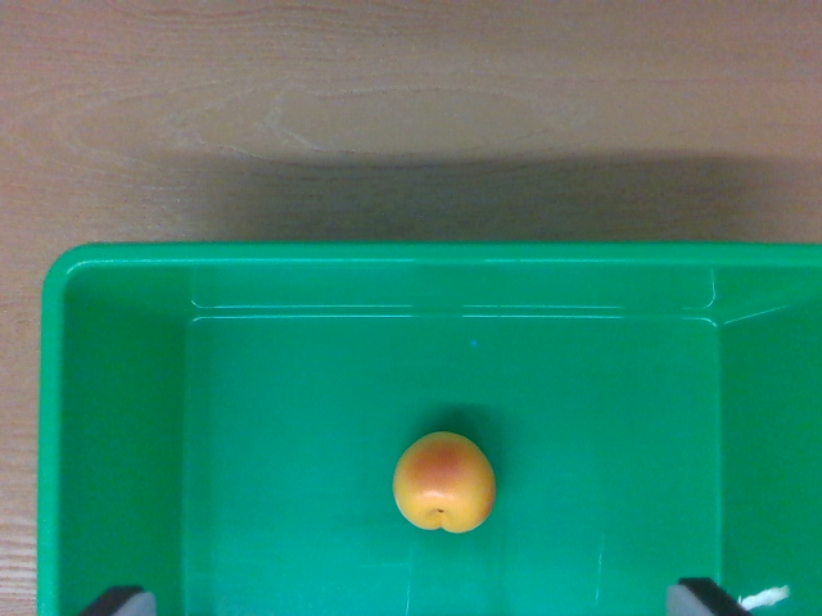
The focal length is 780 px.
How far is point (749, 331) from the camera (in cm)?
47.2
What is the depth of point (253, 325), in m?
0.512
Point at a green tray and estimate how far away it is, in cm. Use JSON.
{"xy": [238, 390], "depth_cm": 51.2}
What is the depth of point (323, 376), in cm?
51.0
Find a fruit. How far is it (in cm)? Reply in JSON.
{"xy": [443, 475], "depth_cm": 45.3}
